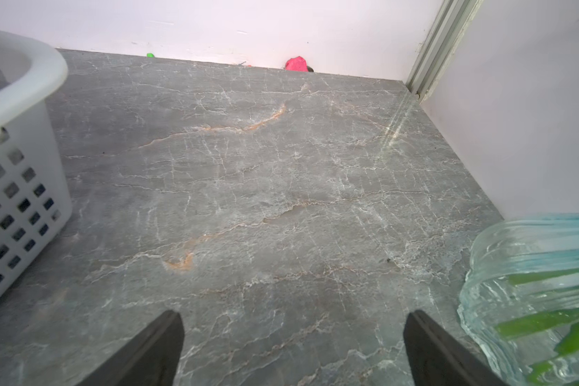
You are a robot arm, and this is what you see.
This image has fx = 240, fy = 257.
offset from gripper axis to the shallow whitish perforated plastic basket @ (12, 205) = 15.1 cm left, 2.8 cm up.
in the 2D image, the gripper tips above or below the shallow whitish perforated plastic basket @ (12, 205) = Below.
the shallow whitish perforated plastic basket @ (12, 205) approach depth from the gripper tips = 4.6 cm.
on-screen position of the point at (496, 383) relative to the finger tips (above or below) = Below.
